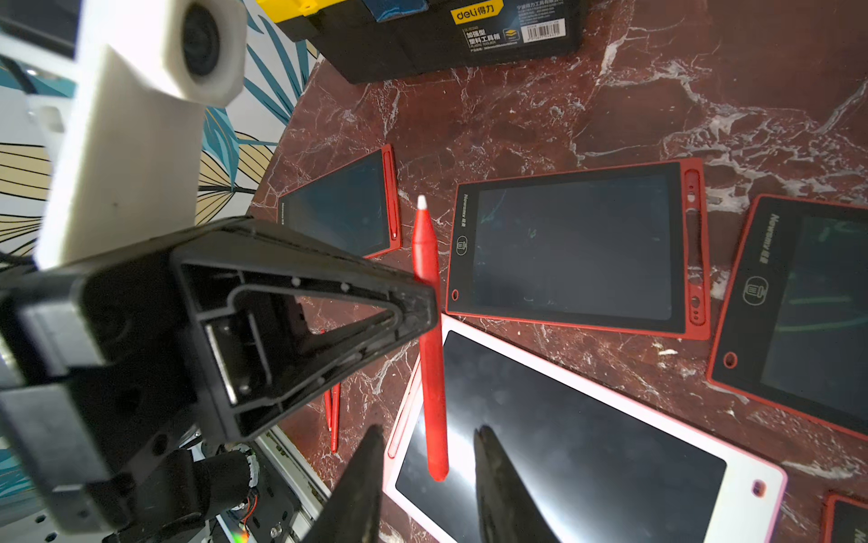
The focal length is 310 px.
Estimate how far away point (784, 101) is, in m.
0.24
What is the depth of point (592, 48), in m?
0.32
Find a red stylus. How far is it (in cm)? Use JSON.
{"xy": [426, 268], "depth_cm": 10.9}
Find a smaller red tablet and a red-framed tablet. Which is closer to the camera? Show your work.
Smaller red tablet: pixel (342, 210), depth ≈ 43.7 cm
Red-framed tablet: pixel (583, 250), depth ≈ 28.7 cm
Comparison: 28.7 < 43.7
Closer: red-framed tablet
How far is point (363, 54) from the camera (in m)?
0.40
